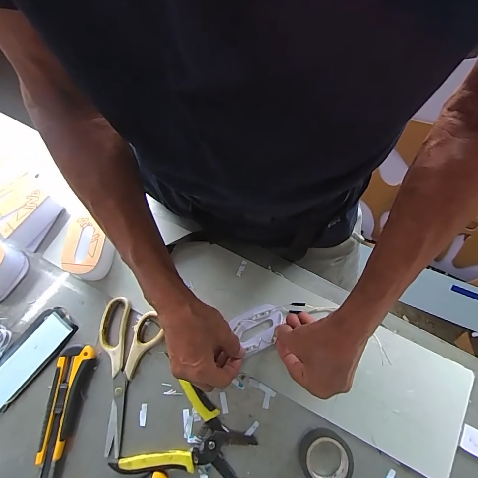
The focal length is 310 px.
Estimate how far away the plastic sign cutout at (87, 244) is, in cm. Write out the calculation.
Edges: (88, 216), (88, 280)
True span across the line of sight ≈ 9.2 cm
Span in pixels = 280 − 216 = 64 px
Depth = focal length × true span ÷ span in pixels = 310 × 9.2 ÷ 64 = 44.6 cm
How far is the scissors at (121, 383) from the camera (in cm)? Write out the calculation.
Edges: (156, 313), (105, 456)
True span across the line of sight ≈ 20.0 cm
Span in pixels = √((156 − 105)² + (456 − 313)²) = 152 px
Depth = focal length × true span ÷ span in pixels = 310 × 20.0 ÷ 152 = 40.8 cm
